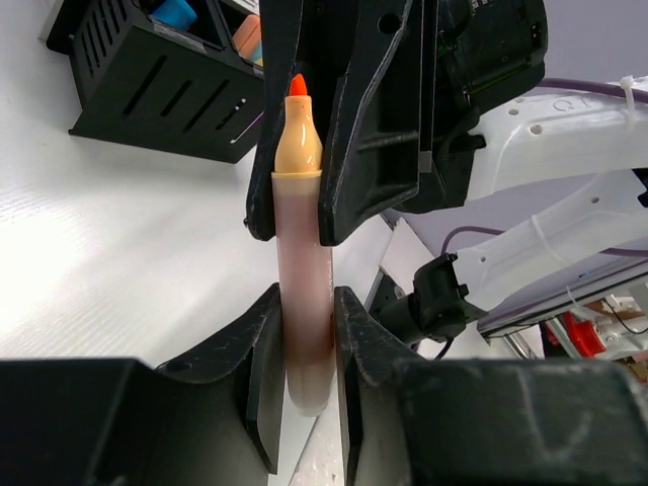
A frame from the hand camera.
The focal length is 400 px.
Give the depth of pixel 374,387 relative to the camera. Tell me briefly.
About 3.3 centimeters.
Of pixel 617,57 and pixel 31,165, which lies nearer to the camera? Tell me briefly.
pixel 31,165
Checking: how far is pixel 402,419 from my camera right now? Tell me briefly.
Roughly 3.2 centimeters from the viewpoint.
Estimate depth: pixel 12,151. Tell me briefly.
Maybe 30.1 centimeters.
how far apart pixel 128,340 and pixel 138,219
Tell me briefly.
Roughly 11.3 centimeters in a straight line.
What depth does the camera see pixel 138,219 at? Tell me briefly.
I'd say 35.5 centimeters.
Camera-to-pixel 128,340 range? Tell me briefly.
29.9 centimeters.
